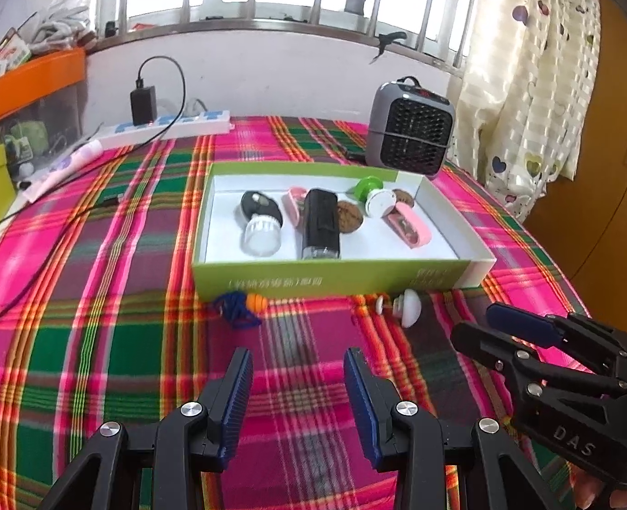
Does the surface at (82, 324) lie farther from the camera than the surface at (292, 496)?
Yes
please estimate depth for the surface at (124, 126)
I'd estimate 14.8 inches.
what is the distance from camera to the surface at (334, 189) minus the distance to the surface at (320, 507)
Around 8.1 inches deeper.
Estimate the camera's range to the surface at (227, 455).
Approximately 2.4 inches.
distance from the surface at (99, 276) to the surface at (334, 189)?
Close to 9.6 inches.
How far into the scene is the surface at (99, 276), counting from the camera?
6.9 inches.
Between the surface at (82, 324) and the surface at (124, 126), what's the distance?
I get 15.8 inches.
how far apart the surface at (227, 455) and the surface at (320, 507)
Somewhere around 3.0 inches.
